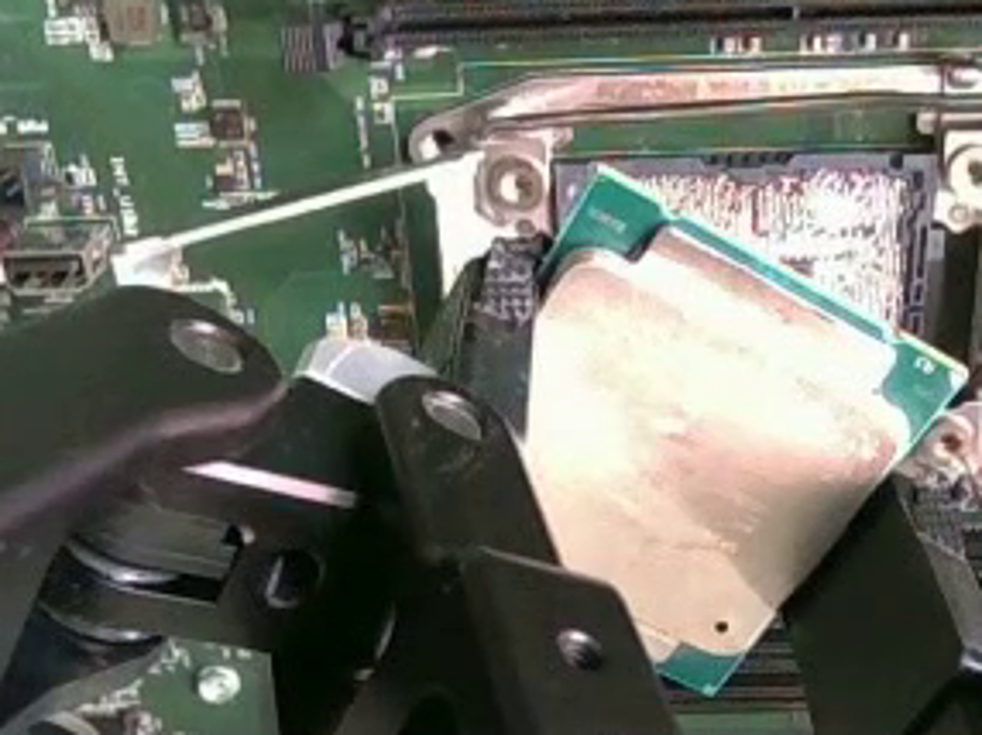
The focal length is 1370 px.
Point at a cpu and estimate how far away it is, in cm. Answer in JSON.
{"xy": [712, 455], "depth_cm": 14.9}
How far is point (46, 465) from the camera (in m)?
0.090
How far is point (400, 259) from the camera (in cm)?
21.9
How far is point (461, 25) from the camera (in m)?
0.198
